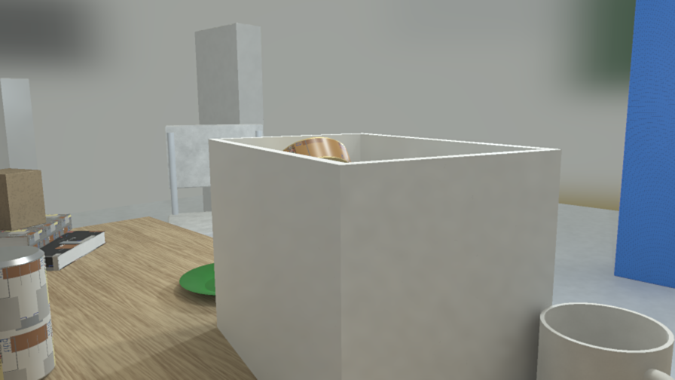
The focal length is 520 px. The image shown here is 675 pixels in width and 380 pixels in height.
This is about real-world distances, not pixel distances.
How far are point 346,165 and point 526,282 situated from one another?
0.637 feet

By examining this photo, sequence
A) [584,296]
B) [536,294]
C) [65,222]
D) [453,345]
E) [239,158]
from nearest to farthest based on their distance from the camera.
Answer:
1. [453,345]
2. [536,294]
3. [239,158]
4. [65,222]
5. [584,296]

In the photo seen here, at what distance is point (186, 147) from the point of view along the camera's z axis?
227.2 centimetres

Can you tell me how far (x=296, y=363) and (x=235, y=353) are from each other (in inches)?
6.48

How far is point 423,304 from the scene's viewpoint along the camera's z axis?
36.2 centimetres

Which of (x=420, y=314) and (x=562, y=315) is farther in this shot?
(x=562, y=315)

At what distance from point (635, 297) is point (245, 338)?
255.3 cm

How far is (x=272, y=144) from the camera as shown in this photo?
0.603 m

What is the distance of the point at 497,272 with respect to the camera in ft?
1.292

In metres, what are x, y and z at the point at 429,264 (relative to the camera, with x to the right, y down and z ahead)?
(0.063, 0.051, 0.360)

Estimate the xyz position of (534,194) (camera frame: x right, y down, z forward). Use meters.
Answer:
(0.152, 0.003, 0.401)

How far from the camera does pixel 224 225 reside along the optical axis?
545 millimetres

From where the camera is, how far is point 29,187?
0.883 m

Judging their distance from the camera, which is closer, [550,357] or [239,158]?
[550,357]

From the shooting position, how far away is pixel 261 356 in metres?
0.477

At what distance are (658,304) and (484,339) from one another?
2.500 meters

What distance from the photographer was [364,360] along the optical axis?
1.129 ft

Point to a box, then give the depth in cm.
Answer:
[21,199], 87.1 cm
